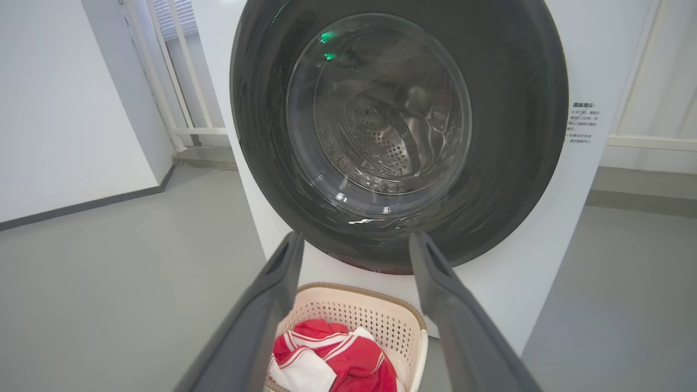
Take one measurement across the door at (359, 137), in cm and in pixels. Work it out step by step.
Real span ≈ 44.9 cm
Endpoints: (238, 137), (564, 137)
Span in the image = 564 - 238 = 326 px
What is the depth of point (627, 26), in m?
0.236
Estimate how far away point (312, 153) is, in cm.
46.9
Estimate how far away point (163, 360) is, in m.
0.567
